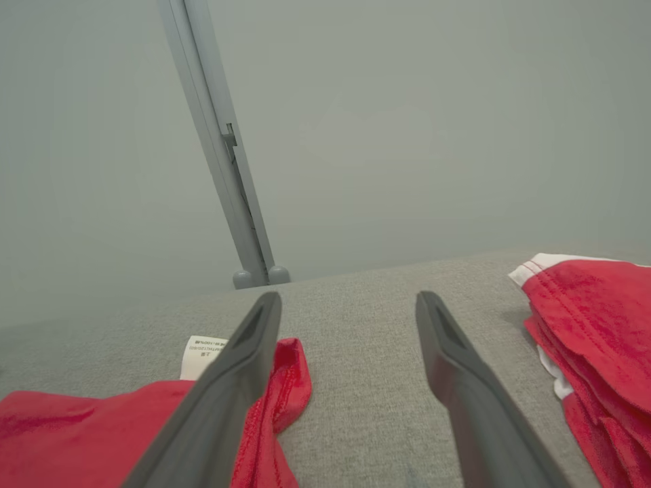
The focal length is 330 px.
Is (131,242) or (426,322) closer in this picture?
(426,322)

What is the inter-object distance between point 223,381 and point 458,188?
603 mm

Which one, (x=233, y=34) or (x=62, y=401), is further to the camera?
(x=233, y=34)

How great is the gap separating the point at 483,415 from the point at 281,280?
2.005 ft

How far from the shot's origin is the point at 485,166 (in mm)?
585

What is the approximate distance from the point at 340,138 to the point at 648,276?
0.467m

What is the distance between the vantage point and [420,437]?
0.149m

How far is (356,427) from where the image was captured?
0.522 ft

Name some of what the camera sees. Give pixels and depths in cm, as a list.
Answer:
- grey post [221,150]: 58.6 cm

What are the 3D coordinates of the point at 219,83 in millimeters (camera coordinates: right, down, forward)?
(-162, -246, 543)

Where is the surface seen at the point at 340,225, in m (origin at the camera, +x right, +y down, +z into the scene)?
(0.027, -0.034, 0.630)

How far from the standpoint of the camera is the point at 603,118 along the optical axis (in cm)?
55.0

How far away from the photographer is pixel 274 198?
0.611 metres

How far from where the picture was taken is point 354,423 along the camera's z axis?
0.527 feet

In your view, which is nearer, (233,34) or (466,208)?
(233,34)

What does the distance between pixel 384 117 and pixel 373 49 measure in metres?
0.097

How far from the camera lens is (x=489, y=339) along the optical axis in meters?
0.204

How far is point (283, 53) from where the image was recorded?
526 mm
